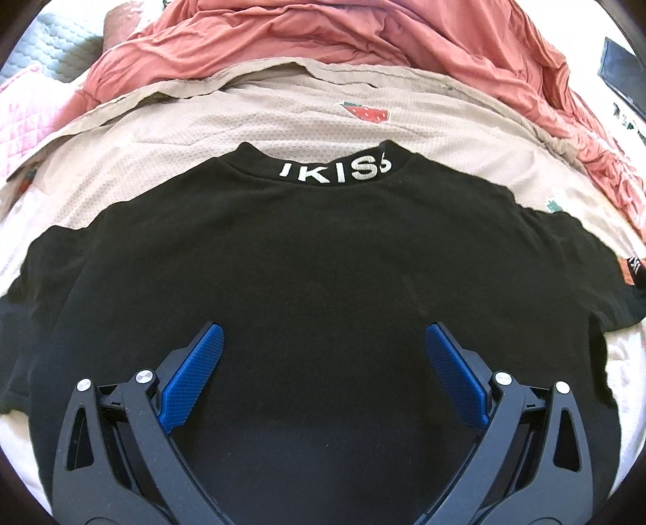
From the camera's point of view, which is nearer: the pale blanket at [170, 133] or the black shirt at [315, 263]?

black shirt

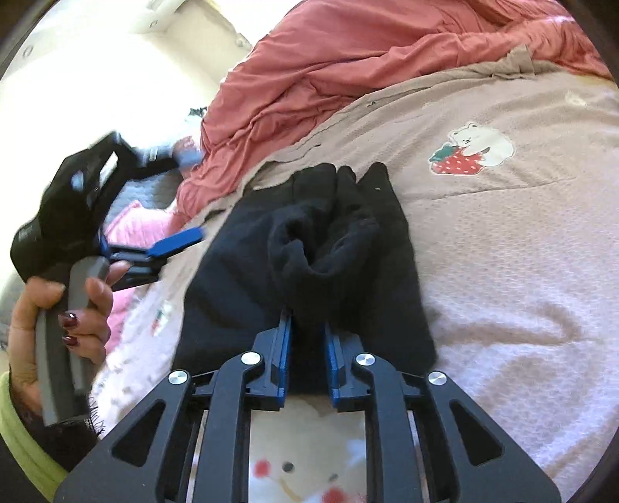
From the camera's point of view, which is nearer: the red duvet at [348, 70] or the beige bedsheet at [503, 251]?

beige bedsheet

